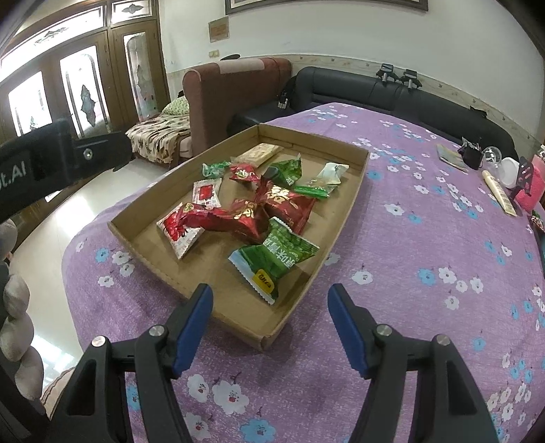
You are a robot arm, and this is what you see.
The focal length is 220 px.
the spot at (252, 109)-the spot at (120, 75) closer to camera:
spot at (252, 109)
the spot at (348, 94) depth estimate (feet):
4
the spot at (144, 77) z-depth (feet):
7
camera range to the spot at (351, 90) (feet):
4
farther one between the spot at (382, 262) and the spot at (208, 404):
spot at (382, 262)
